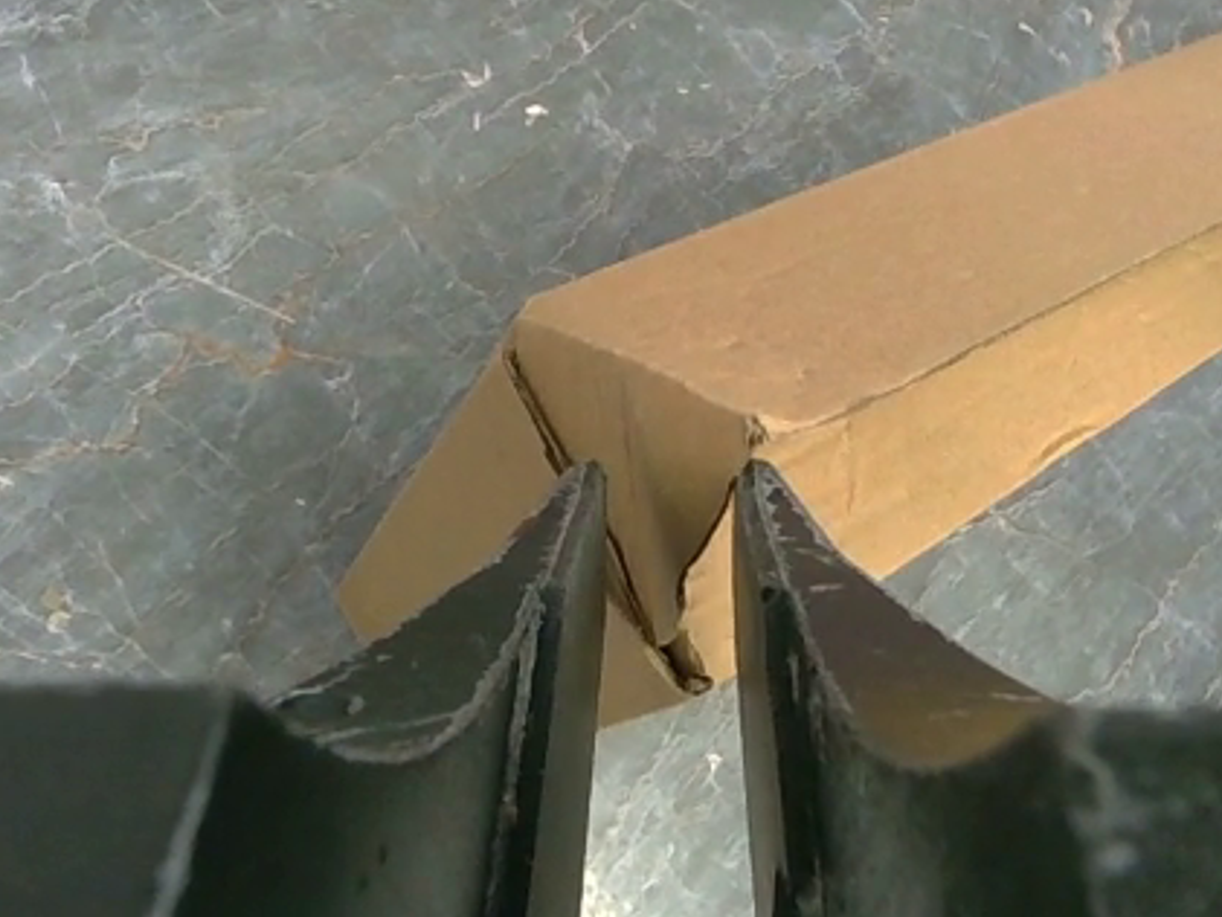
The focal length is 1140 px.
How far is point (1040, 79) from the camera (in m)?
0.540
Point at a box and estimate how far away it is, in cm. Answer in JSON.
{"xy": [927, 326], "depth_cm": 17.0}
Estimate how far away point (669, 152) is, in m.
0.434
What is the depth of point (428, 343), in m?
0.365
